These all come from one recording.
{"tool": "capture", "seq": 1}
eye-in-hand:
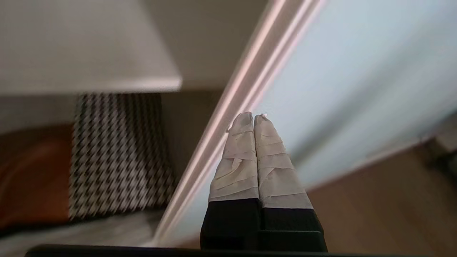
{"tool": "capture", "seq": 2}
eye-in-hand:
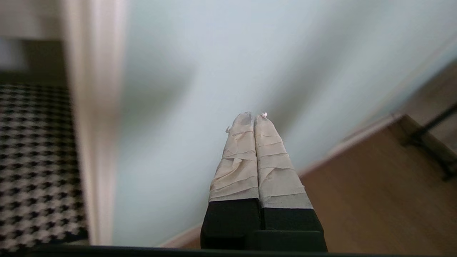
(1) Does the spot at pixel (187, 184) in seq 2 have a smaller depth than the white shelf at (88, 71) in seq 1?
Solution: No.
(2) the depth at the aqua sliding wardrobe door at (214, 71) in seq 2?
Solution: 8.0 in.
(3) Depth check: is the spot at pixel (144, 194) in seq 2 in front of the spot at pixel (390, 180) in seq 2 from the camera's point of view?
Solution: Yes.
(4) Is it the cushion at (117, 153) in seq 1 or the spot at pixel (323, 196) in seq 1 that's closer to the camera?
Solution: The cushion at (117, 153) in seq 1.
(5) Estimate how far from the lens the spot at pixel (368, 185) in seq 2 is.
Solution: 44.6 in.
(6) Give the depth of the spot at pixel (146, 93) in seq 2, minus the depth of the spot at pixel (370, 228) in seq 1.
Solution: -34.1 in.
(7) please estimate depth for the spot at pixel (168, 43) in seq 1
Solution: 13.9 in.
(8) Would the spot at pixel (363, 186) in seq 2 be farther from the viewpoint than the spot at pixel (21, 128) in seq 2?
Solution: Yes.
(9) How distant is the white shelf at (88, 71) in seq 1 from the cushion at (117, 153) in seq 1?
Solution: 14.4 in.
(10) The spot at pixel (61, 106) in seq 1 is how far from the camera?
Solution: 25.7 in.
